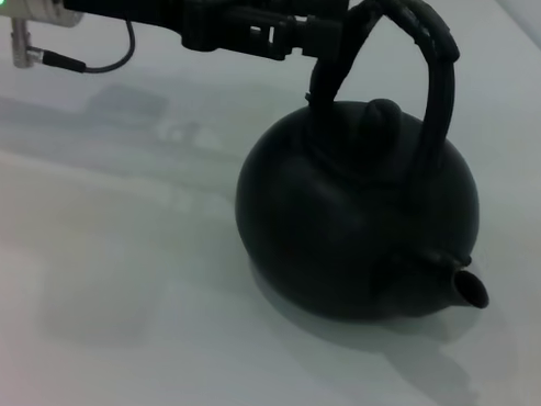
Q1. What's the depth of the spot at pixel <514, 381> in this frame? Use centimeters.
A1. 33.7 centimeters

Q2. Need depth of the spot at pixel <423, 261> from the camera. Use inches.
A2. 11.4 inches

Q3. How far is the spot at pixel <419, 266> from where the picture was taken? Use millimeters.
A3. 289 millimeters

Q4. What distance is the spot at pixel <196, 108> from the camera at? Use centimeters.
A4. 50.1 centimeters

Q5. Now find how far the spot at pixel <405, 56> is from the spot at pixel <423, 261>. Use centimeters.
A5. 36.5 centimeters

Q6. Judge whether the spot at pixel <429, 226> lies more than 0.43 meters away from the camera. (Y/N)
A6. N

